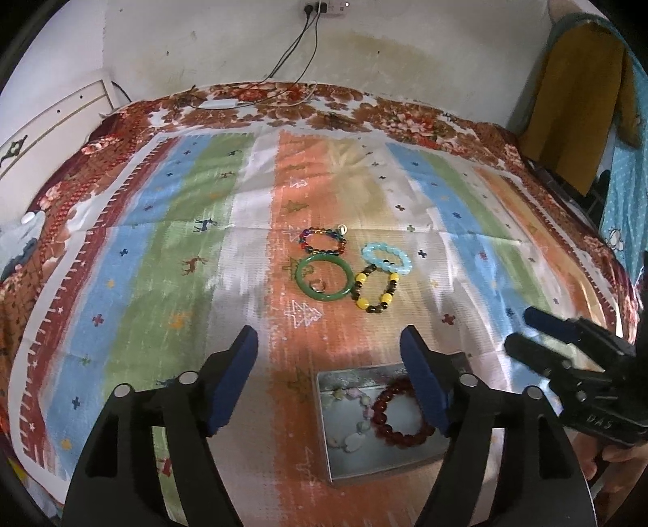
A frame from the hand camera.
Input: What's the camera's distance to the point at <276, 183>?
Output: 435 mm
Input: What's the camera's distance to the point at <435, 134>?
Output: 802 mm
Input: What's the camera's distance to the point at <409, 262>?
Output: 351 mm
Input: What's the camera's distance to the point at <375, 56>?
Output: 724 mm
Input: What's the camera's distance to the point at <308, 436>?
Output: 186 mm
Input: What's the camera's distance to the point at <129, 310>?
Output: 227 mm
